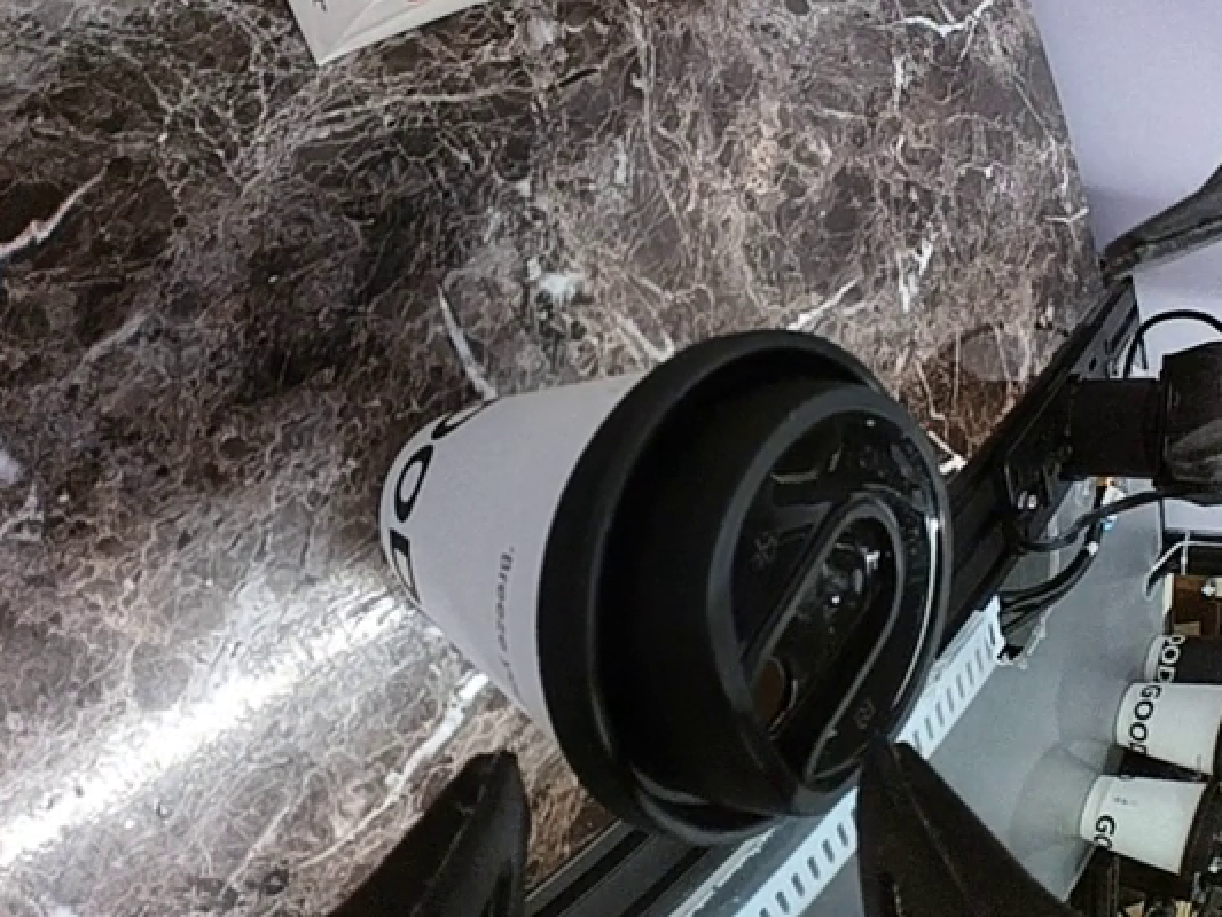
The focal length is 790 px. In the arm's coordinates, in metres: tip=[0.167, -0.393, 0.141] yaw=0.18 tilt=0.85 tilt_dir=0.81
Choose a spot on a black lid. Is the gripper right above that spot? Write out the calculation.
Black lid: pixel (743, 608)
Spot straight below the gripper: (653, 766)
Error right in the image ≈ 0.012 m
Error up in the image ≈ 0.022 m
Image right, in the arm's axes = (cos(yaw), sin(yaw)) = (cos(0.18), sin(0.18)) = (0.984, 0.179)
Image up, in the arm's axes = (-sin(yaw), cos(yaw)) = (-0.179, 0.984)
Move = error right · image right + error up · image up = 0.012 · (0.984, 0.179) + 0.022 · (-0.179, 0.984) = (0.008, 0.024) m
Goal = tip + move = (0.167, -0.393) + (0.008, 0.024) = (0.175, -0.369) m
Distance to move = √(0.008² + 0.024²) = 0.025 m
Lined up (within 0.02 m)? 0.025 ≥ 0.02, so no
